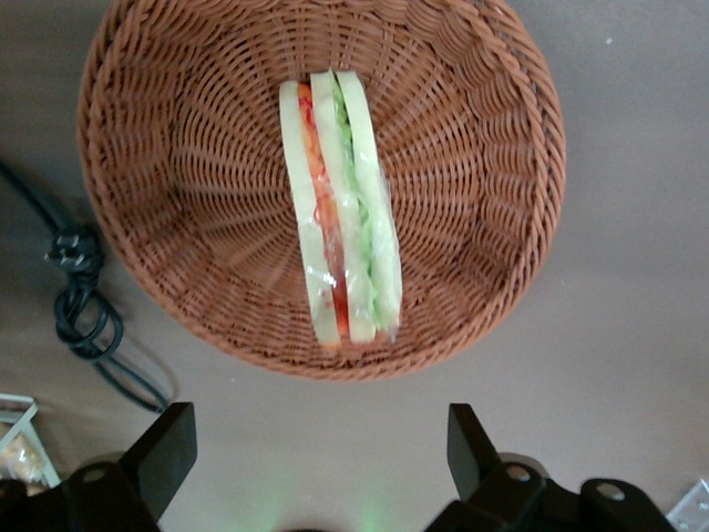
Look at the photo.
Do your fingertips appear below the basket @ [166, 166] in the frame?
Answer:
Yes.
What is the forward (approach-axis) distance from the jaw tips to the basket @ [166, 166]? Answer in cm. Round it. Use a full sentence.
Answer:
Only counting the approach direction, the basket is forward of the fingertip plane by 16 cm.
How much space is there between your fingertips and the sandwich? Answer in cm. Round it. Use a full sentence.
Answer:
From the end effector fingertips to the sandwich it is 11 cm.
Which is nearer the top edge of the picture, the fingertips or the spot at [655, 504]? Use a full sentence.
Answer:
The fingertips are nearer the top of the picture than the spot at [655, 504].
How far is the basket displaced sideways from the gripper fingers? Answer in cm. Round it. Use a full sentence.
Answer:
To be in line with the basket, the fingertips should slide 12 cm left.
